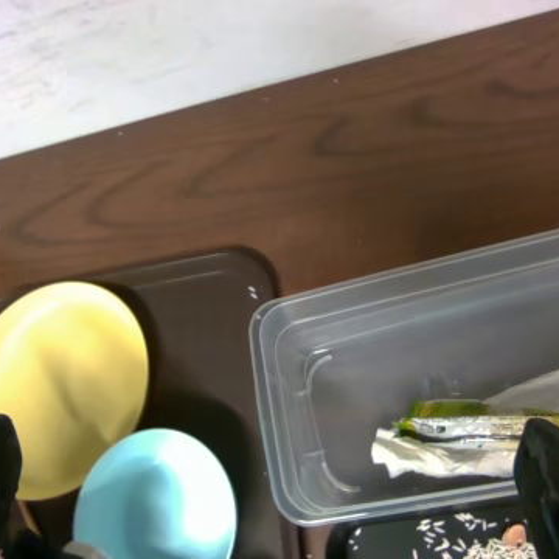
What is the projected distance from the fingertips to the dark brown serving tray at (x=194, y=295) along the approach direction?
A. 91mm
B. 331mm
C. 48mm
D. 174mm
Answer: B.
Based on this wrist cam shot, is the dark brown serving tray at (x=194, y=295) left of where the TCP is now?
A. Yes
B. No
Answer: A.
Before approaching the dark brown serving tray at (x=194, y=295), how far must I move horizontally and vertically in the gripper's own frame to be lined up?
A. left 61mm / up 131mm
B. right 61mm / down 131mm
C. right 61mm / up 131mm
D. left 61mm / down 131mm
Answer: D.
